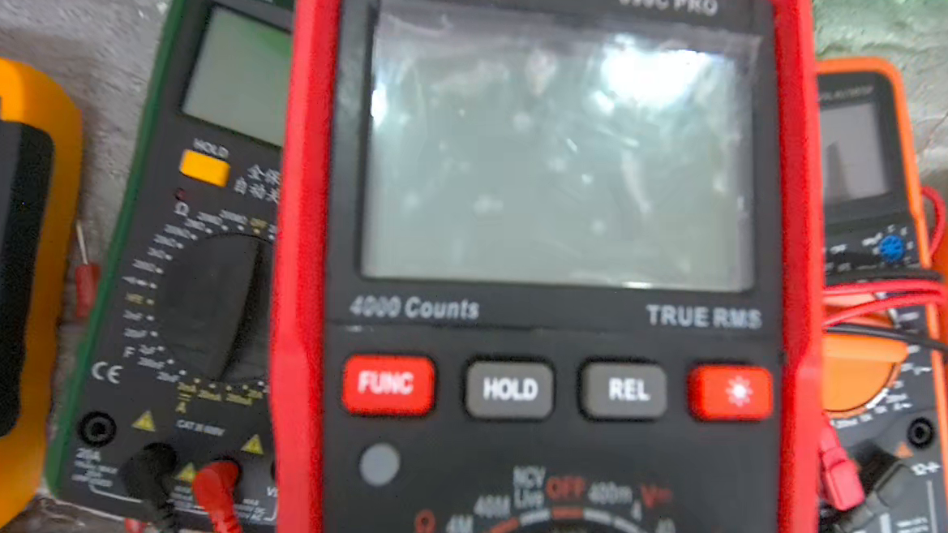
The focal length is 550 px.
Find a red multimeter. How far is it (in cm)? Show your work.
Location: (547, 350)
Edges: (272, 327), (819, 347)
Size in pixels = √((819 − 272)² + (347 − 327)²) = 547 px
Real size ≈ 6.9 cm
Distance = focal length × real size ÷ size in pixels = 550 × 6.9 ÷ 547 = 6.9 cm
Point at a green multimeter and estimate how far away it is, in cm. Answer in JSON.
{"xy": [173, 357], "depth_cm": 16.6}
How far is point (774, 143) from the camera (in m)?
0.076
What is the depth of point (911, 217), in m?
0.189
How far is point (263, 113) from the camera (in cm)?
17.5
